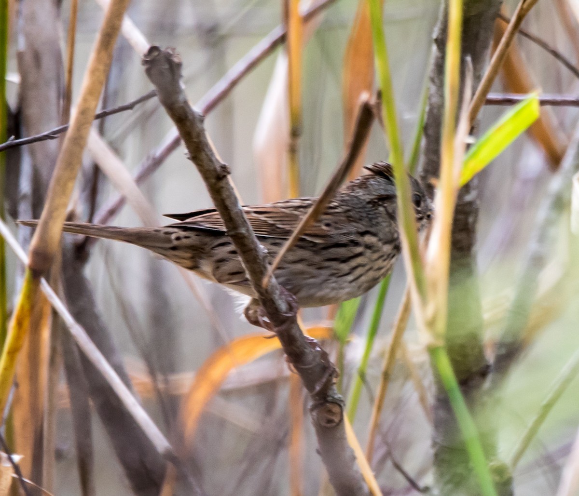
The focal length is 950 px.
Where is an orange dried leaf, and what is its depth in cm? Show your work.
Location: (225, 366)
Endpoints: (180, 411), (325, 325)
Size in pixels = sqrt((325 - 180)^2 + (411 - 325)^2) = 169 px
True size ≈ 6.5 cm
Depth = focal length * true size / size in pixels = 950 * 6.5 / 169 = 36.5 cm
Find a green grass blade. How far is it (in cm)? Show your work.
Location: (367, 349)
Endpoints: (350, 421), (389, 275)
Size in pixels = sqrt((389 - 350)^2 + (421 - 275)^2) = 151 px
True size ≈ 5.1 cm
Depth = focal length * true size / size in pixels = 950 * 5.1 / 151 = 32.1 cm
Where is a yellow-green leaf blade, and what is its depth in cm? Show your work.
Location: (500, 136)
Endpoints: (460, 185), (538, 97)
Size in pixels = sqrt((538 - 460)^2 + (185 - 97)^2) = 118 px
True size ≈ 3.5 cm
Depth = focal length * true size / size in pixels = 950 * 3.5 / 118 = 28.2 cm
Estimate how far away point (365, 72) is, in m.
0.36
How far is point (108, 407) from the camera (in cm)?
36.6
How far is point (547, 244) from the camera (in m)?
0.37
